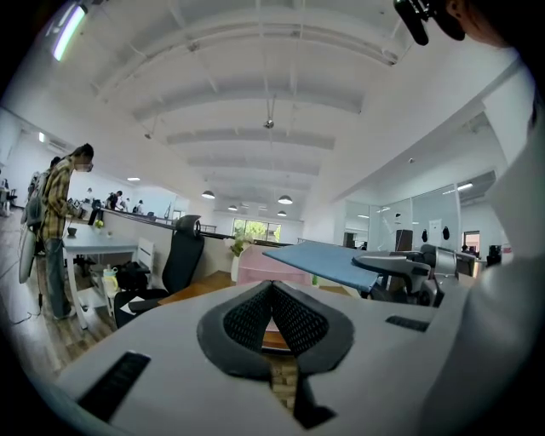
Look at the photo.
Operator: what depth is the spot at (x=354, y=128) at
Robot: 82.7 inches
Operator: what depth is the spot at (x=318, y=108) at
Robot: 84.3 inches
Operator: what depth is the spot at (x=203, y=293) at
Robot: 22.4 inches
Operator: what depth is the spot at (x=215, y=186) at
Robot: 236.4 inches
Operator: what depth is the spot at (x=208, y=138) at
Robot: 132.2 inches
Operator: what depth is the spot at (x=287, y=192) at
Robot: 232.8 inches
